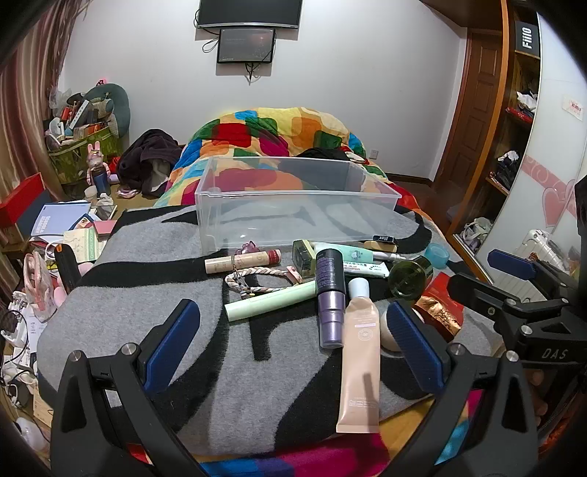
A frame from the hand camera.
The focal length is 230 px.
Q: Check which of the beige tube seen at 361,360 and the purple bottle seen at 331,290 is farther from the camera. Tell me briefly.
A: The purple bottle sits farther back.
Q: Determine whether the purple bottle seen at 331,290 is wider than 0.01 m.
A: Yep.
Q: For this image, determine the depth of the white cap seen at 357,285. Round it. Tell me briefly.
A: Approximately 0.20 m.
